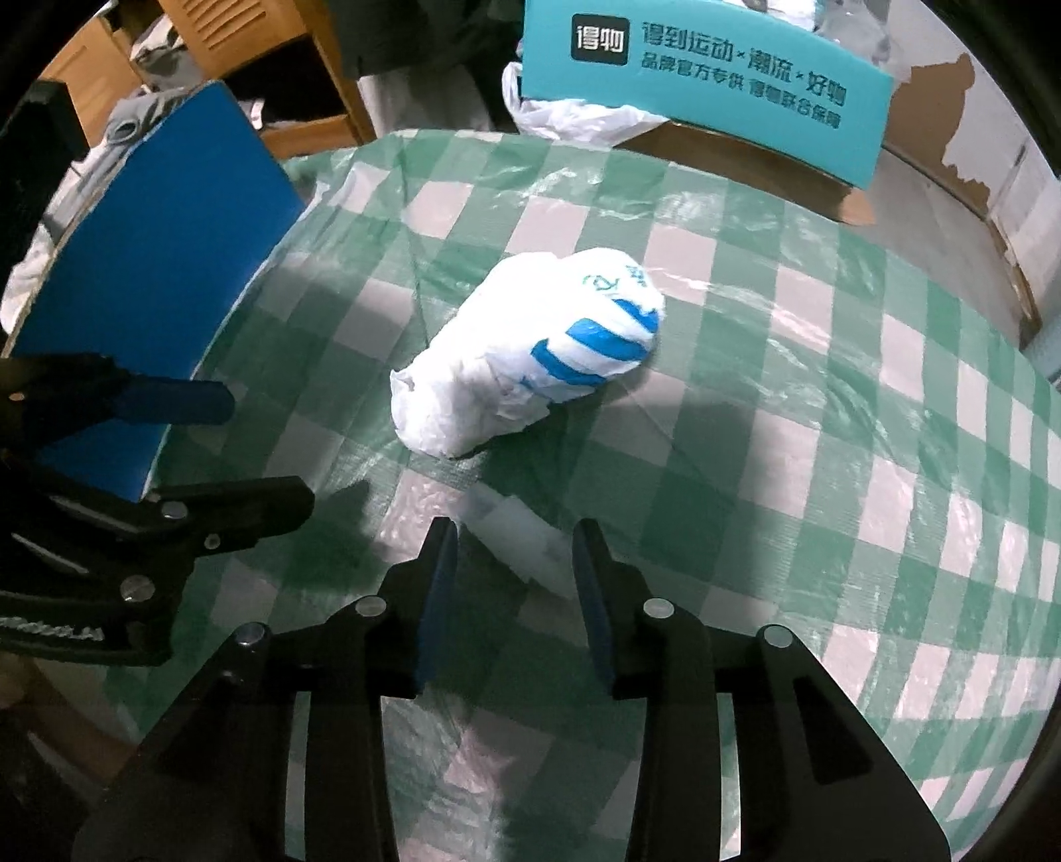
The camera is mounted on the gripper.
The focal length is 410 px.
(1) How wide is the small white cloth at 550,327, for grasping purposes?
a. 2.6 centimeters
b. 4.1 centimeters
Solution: b
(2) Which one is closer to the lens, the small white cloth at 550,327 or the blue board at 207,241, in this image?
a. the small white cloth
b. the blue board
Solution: a
